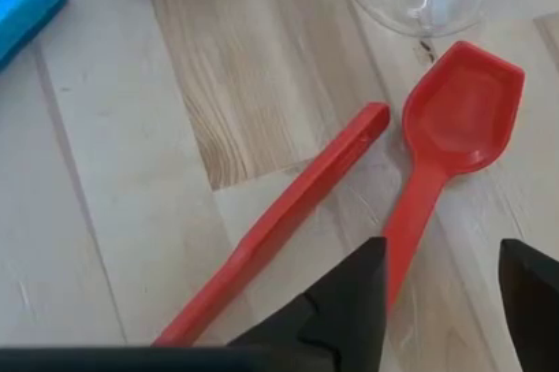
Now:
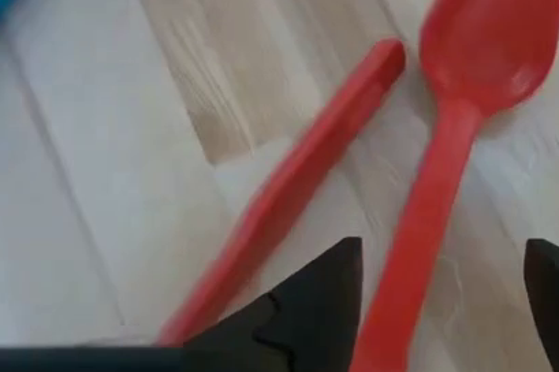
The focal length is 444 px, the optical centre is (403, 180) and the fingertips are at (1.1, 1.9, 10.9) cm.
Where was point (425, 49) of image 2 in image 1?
[407, 118]
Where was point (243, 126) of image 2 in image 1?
[245, 158]
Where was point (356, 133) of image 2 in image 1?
[342, 175]
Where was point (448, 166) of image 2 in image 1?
[416, 213]
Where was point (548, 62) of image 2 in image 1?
[504, 142]
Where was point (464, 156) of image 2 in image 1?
[431, 205]
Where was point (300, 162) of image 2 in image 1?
[298, 194]
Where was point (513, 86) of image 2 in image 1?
[474, 156]
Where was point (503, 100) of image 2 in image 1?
[465, 166]
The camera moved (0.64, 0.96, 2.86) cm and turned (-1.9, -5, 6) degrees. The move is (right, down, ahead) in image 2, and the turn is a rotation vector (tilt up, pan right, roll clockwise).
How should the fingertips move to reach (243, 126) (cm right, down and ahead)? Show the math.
In image 1: (245, 158)
Lens distortion: small
With the camera's turn undone = (245, 158) rotated by (1.9, 5, -6) degrees = (285, 158)
Shift in x = 285 - 243 = 42 px
Pixels from centre = 285 - 403 = -118 px
Depth = (focal length × move right - pixels from centre × move ahead) / shift = (444 × 0.64 - (-118) × 2.86) / 42 = (284.16 - (-337.48)) / 42 = 621.64 / 42 = 14.8 cm
Right of the camera = (x - centre x) × depth / focal length = (243 - 403) × 14.8 / 444 = -5.3 cm
Down from the camera = (y - centre y) × depth / focal length = (126 - 180) × 14.8 / 444 = -1.8 cm
Offset = (right, down, depth) - fingertips = (-5.3, -1.8, 14.8) - (1.1, 1.9, 10.9) = (-6.4, -3.7, 3.9) cm
Between the fingers? no
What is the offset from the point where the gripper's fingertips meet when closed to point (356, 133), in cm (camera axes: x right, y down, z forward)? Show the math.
In image 1: (342, 175)
Lens distortion: small
With the camera's turn undone = (342, 175) rotated by (1.9, 5, -6) degrees = (380, 165)
Shift in y = 165 - 133 = 32 px
Pixels from centre = 165 - 180 = -15 px
Depth = (focal length × move down - pixels from centre × move ahead) / shift = (444 × 0.96 - (-15) × 2.86) / 32 = (426.24 - (-42.9)) / 32 = 469.14 / 32 = 14.7 cm
Right of the camera = (x - centre x) × depth / focal length = (356 - 403) × 14.7 / 444 = -1.6 cm
Down from the camera = (y - centre y) × depth / focal length = (133 - 180) × 14.7 / 444 = -1.6 cm
Offset = (right, down, depth) - fingertips = (-1.6, -1.6, 14.7) - (1.1, 1.9, 10.9) = (-2.7, -3.5, 3.8) cm
Between the fingers? no
